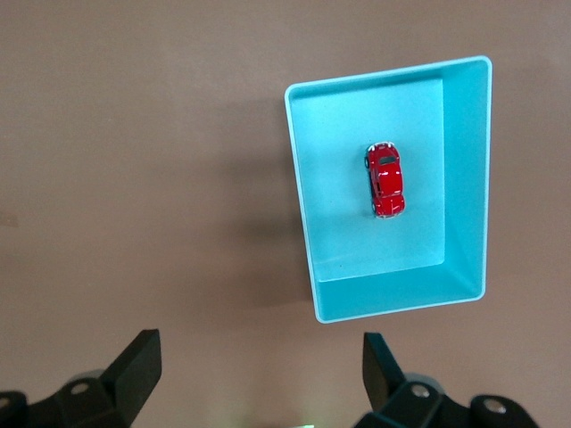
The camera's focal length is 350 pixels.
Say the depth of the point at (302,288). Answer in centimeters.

58 cm

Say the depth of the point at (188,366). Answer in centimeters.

61 cm

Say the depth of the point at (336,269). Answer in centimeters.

57 cm

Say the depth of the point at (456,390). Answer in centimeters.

65 cm

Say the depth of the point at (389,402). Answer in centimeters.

10 cm

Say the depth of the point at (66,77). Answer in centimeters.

47 cm

